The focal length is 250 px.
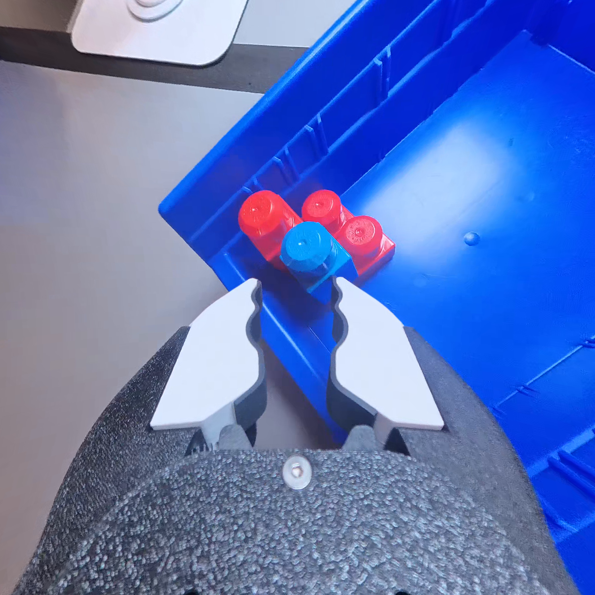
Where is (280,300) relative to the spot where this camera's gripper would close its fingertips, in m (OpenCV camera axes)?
(-0.013, 0.011, 0.054)

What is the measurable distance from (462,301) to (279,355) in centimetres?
13.2

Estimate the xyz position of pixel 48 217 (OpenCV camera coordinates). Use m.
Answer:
(-0.287, -0.092, 0.287)

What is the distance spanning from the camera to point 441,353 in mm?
174

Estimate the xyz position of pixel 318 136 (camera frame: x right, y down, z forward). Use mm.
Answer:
(12, -91, 142)

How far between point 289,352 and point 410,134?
0.619 ft

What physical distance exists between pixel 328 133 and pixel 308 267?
8.5 centimetres

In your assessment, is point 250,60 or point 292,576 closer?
point 292,576

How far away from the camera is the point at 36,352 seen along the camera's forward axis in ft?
0.889

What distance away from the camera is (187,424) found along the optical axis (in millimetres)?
62

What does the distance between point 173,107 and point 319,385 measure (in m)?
0.306

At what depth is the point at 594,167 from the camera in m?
0.162

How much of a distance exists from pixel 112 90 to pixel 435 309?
0.404 m

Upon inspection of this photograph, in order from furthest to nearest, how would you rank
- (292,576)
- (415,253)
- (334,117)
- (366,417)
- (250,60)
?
(250,60) → (415,253) → (334,117) → (366,417) → (292,576)

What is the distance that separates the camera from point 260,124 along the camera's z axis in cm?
11.8

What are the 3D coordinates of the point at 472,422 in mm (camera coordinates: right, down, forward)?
(44, 31, 62)

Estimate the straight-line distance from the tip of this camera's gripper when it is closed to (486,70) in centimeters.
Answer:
21.6

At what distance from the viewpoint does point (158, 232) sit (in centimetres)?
24.7

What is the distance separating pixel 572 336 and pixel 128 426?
23.4cm

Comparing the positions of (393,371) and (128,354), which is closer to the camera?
(393,371)

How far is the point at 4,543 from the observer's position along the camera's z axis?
10.02 inches

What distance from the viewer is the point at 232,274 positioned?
165mm

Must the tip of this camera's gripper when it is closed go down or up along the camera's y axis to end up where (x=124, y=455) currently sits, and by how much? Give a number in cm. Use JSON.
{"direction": "down", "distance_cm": 4.4}

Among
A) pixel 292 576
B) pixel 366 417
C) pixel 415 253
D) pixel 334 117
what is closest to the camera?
pixel 292 576

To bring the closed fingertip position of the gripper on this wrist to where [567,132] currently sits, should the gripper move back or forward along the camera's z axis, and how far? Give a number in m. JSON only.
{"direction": "forward", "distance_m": 0.024}

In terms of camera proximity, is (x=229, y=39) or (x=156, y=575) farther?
(x=229, y=39)

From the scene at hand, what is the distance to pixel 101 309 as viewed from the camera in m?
0.255
